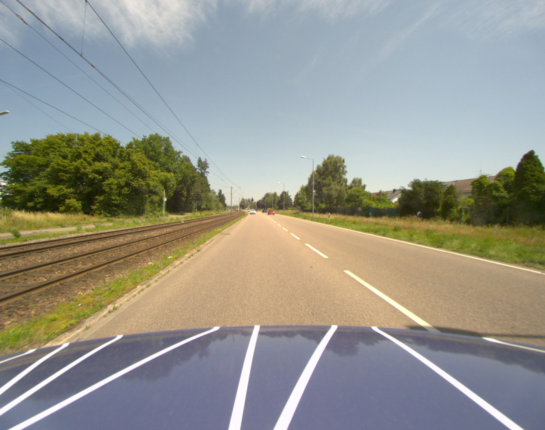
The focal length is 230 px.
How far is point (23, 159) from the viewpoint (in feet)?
84.6

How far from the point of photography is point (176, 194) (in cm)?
5577

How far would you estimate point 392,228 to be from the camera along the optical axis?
58.4 ft

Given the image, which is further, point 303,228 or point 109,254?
point 303,228

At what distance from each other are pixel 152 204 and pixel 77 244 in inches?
1170

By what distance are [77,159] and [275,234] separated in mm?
27676

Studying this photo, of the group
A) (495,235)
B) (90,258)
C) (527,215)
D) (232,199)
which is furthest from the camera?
(232,199)

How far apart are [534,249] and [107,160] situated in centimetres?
3647

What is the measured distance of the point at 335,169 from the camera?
55.0 metres

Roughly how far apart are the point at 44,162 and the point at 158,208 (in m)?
16.0

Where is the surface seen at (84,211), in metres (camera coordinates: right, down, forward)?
(-23.23, -0.47, 26.56)

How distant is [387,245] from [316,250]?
3607 millimetres

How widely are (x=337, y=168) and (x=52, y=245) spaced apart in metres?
53.9

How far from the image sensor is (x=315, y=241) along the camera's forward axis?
38.4 feet

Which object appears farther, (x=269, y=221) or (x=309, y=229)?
(x=269, y=221)

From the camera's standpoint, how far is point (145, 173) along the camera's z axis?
30504 mm

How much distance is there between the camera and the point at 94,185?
2894 cm

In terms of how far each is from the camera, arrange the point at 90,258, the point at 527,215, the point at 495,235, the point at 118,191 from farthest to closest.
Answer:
1. the point at 118,191
2. the point at 527,215
3. the point at 495,235
4. the point at 90,258

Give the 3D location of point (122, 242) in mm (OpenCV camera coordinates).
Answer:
(-7384, 1374, 10738)

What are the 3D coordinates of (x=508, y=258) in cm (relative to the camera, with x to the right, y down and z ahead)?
(701, 128, 736)

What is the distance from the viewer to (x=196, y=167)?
6040 cm

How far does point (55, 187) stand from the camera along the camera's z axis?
25.1 metres

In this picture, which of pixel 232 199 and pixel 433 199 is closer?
pixel 433 199
